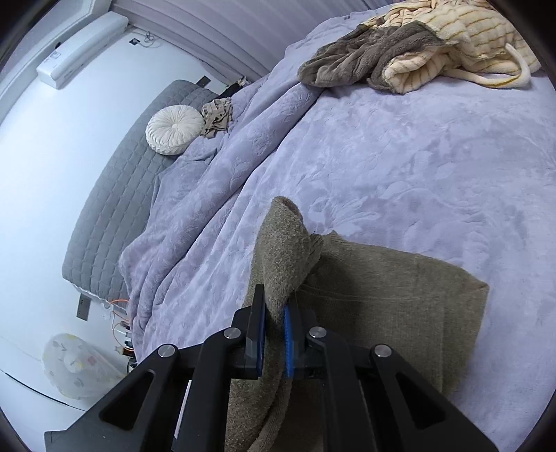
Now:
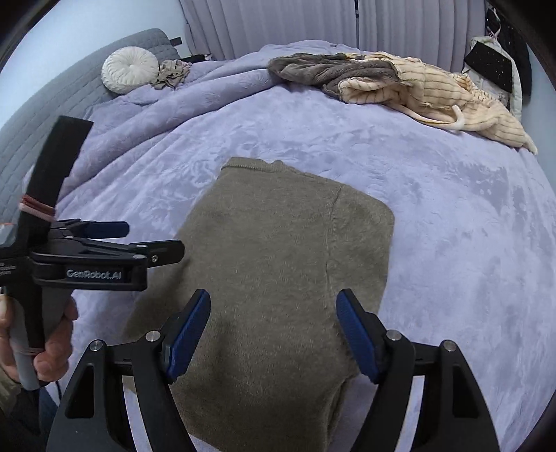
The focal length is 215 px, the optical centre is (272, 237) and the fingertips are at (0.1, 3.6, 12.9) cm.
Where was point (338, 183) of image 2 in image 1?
[429, 260]
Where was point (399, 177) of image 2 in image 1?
[498, 210]
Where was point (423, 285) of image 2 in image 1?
[515, 369]
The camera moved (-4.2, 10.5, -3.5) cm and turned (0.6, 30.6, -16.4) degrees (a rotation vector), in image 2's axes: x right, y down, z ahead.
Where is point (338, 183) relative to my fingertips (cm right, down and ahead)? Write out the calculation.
Match in image 1: (429, 260)
Lens distortion: too large to triangulate
Depth by eye ≈ 22.7 cm
Right of the camera ≈ 7.4 cm
Down from the camera ≈ -6.1 cm
Offset = (right, down, depth) - fingertips = (7.4, -6.1, 22.7) - (0.1, 3.6, 12.9) = (7.3, -9.7, 9.8) cm
Between the fingers? no
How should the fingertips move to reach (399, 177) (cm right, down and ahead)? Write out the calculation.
Match in image 1: (498, 210)
Lens distortion: too large to triangulate
Depth by eye ≈ 23.9 cm
Right of the camera ≈ 16.7 cm
Down from the camera ≈ -8.0 cm
Offset = (right, down, depth) - fingertips = (16.7, -8.0, 23.9) - (0.1, 3.6, 12.9) = (16.6, -11.6, 11.0) cm
Between the fingers? no
